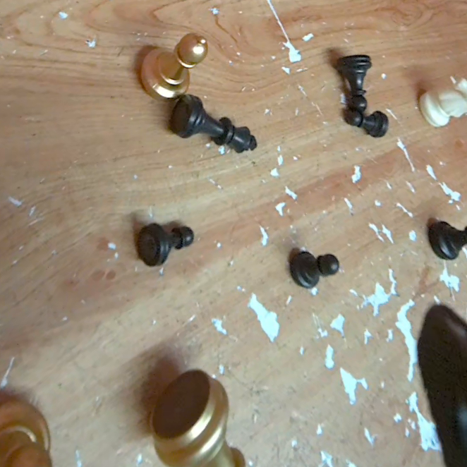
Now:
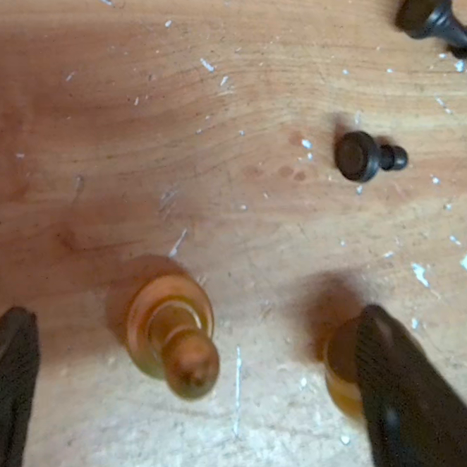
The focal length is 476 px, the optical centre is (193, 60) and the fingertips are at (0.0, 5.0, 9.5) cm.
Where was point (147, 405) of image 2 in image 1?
out of view
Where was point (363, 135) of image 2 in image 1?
[154, 226]
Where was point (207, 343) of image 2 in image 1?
[42, 453]
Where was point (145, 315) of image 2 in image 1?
out of view
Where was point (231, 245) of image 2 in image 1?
[58, 357]
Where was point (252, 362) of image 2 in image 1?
[92, 459]
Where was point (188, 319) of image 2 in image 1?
[22, 438]
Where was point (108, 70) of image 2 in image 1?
out of view
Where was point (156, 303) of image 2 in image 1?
out of view
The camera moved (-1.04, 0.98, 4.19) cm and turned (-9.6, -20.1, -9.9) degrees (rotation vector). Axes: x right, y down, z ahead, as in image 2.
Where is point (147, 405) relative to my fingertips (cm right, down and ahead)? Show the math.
In image 1: out of view, so can't triangulate
Depth ≈ 13.4 cm
Right of the camera ≈ -1.3 cm
Down from the camera ≈ 9.1 cm
Offset = (right, down, depth) − fingertips = (-1.3, 9.1, 13.4) − (0.0, 5.0, 9.5) = (-1.3, 4.1, 3.9) cm
Would closing now pinch that exact spot? no
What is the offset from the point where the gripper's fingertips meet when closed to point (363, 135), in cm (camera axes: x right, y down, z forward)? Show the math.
In image 1: (154, 226)
Lens distortion: small
Without the rotation = (154, 226) rotated by (9.6, 20.1, 9.9) degrees = (301, 149)
Shift in x = 301 − 363 = -62 px
Pixels from centre = 301 − 193 = 108 px
Depth = (focal length × move right − pixels from centre × move ahead) ÷ shift = (476 × (-1.04) − 108 × 4.19) ÷ (-62) = (-495.04 − 452.52) ÷ (-62) = -947.56 ÷ (-62) = 15.3 cm
Right of the camera = (x − centre x) × depth ÷ focal length = (363 − 193) × 15.3 ÷ 476 = 5.5 cm
Down from the camera = (y − centre y) × depth ÷ focal length = (135 − 60) × 15.3 ÷ 476 = 2.4 cm
Offset = (right, down, depth) − fingertips = (5.5, 2.4, 15.3) − (0.0, 5.0, 9.5) = (5.5, -2.6, 5.8) cm
Would closing now pinch that exact spot? no
